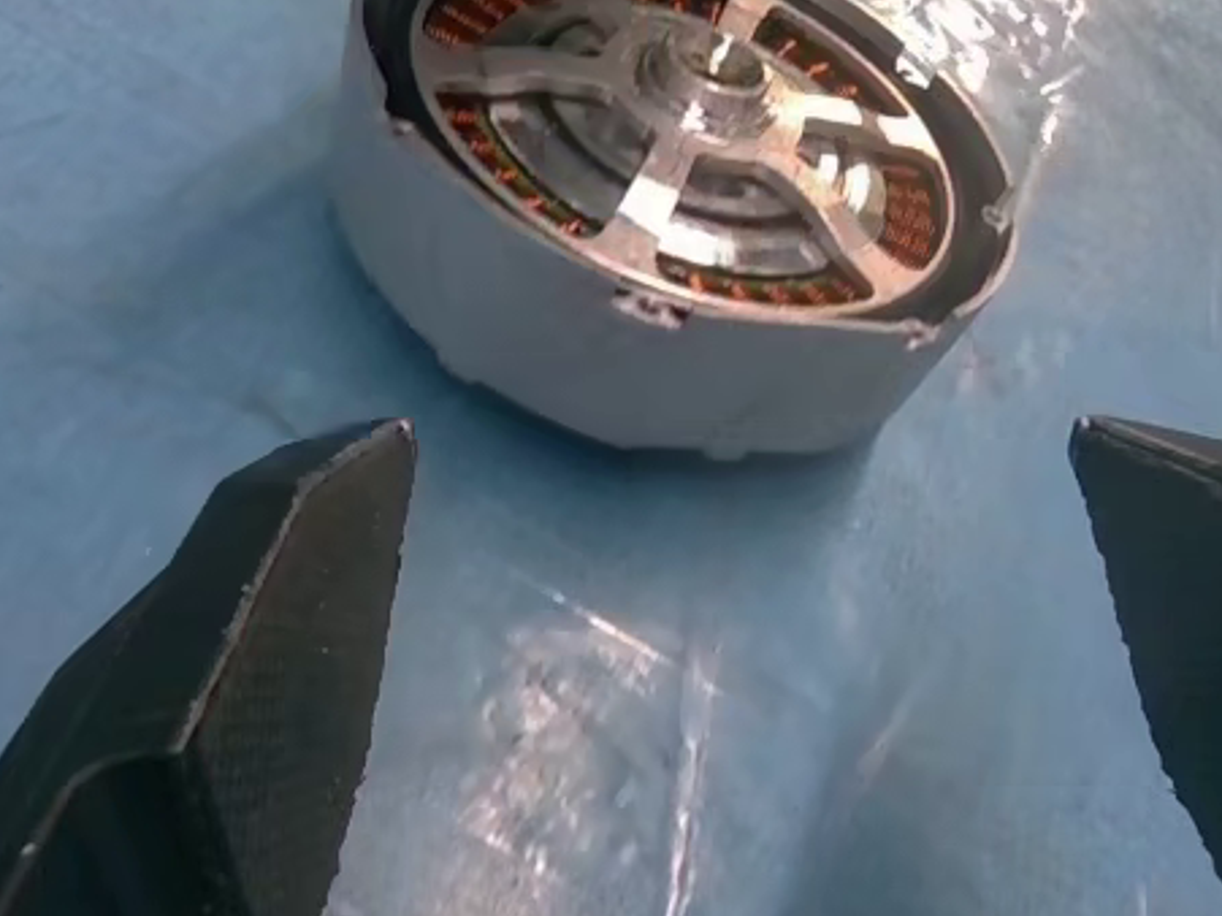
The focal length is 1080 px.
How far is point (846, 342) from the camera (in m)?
0.121
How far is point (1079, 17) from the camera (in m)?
0.294
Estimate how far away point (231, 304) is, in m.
0.137
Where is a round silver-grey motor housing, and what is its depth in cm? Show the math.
Position in the image: (665, 193)
Edge pixels: (345, 64), (968, 317)
Apparent size = √((968 − 345)² + (317 − 64)²) = 672 px
Actual size ≈ 8.1 cm
Distance = focal length × actual size / apparent size = 1080 × 8.1 / 672 = 13.0 cm
